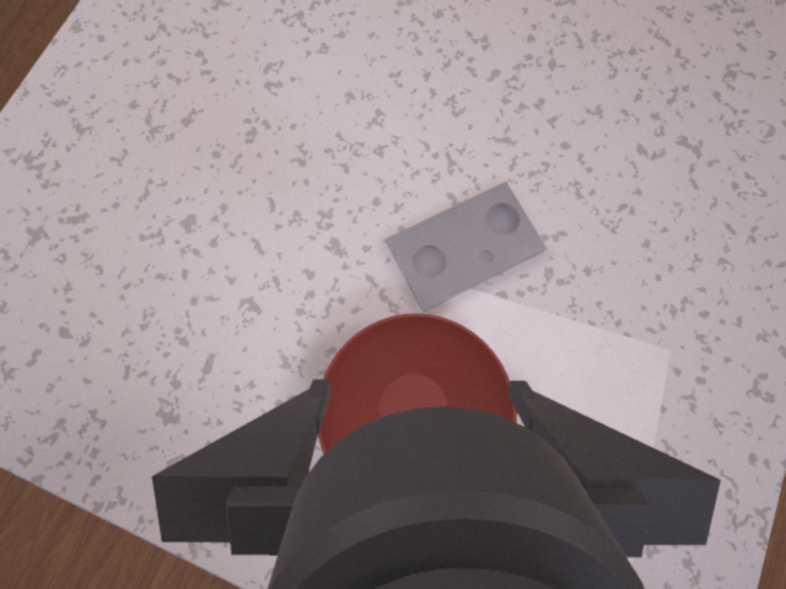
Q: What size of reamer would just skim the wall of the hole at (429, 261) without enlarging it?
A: 0.03 m
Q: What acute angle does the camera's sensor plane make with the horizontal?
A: 12°
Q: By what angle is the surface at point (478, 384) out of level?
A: 44°
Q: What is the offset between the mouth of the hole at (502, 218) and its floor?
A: 0.01 m
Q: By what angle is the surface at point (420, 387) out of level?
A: 0°
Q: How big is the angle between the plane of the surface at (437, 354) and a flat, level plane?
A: 42°
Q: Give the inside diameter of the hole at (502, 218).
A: 0.03 m
